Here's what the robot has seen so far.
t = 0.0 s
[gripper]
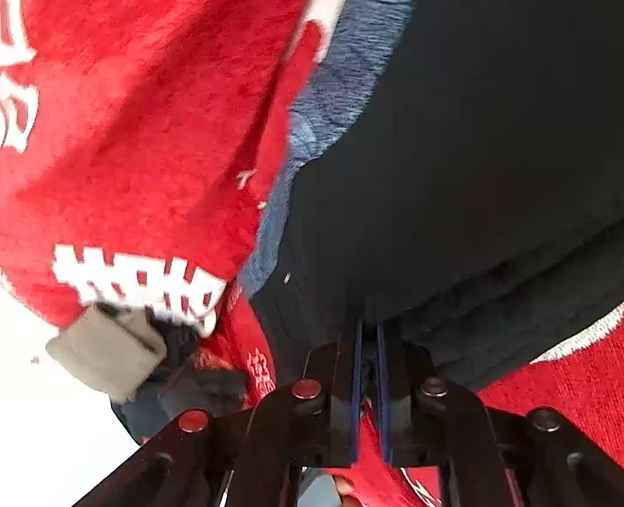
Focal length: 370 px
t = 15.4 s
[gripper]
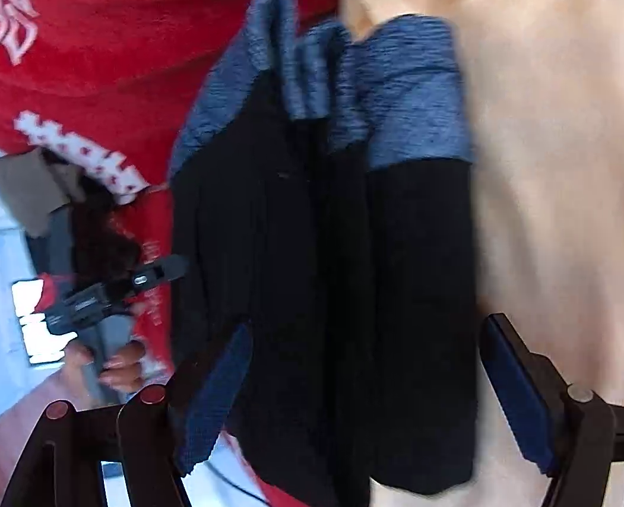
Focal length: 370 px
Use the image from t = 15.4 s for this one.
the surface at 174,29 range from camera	0.202 metres.
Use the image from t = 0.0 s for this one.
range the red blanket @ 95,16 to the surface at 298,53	0.139 metres.
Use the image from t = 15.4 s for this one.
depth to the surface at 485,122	0.115 metres.
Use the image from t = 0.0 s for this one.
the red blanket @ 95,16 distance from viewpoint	0.149 metres.
